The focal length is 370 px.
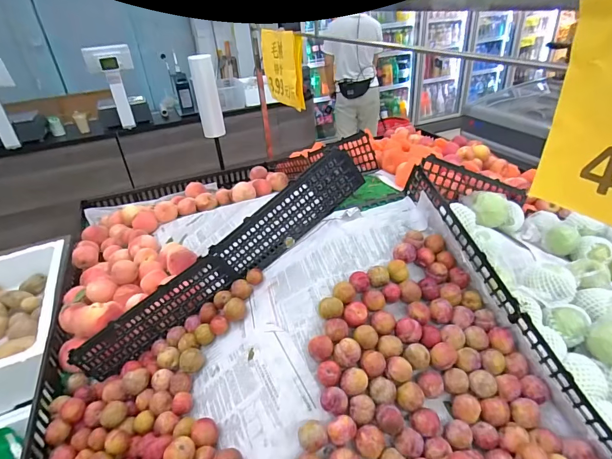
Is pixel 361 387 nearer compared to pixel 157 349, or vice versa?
pixel 361 387

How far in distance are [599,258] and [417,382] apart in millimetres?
607

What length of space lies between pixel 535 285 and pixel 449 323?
205 mm

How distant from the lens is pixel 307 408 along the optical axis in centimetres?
62.4

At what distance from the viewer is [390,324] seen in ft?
2.24

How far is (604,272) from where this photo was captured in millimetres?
760

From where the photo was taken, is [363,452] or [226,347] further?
[226,347]

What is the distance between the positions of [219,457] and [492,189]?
35.30 inches

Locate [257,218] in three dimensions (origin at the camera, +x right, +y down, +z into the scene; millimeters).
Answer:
(-108, -25, 821)

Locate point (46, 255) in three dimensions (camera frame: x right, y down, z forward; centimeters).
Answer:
(-106.5, 10.7, 151.3)

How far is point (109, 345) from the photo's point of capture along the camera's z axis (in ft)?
2.62

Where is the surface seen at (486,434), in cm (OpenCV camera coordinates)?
(28.4, 32.2, 59.0)

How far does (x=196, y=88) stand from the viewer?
1556mm

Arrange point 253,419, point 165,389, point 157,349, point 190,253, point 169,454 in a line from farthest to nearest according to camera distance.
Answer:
point 190,253 → point 157,349 → point 165,389 → point 253,419 → point 169,454

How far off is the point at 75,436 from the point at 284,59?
3.542 feet

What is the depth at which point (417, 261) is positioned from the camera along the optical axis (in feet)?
2.58

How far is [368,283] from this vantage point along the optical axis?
729mm

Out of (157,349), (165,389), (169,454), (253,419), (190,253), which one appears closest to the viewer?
(169,454)

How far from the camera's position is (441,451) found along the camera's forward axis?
57.7 centimetres

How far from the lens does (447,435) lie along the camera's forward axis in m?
0.59

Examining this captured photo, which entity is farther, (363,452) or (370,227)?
(370,227)

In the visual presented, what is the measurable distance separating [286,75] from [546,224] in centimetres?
84.3

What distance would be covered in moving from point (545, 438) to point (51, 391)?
92.2 cm
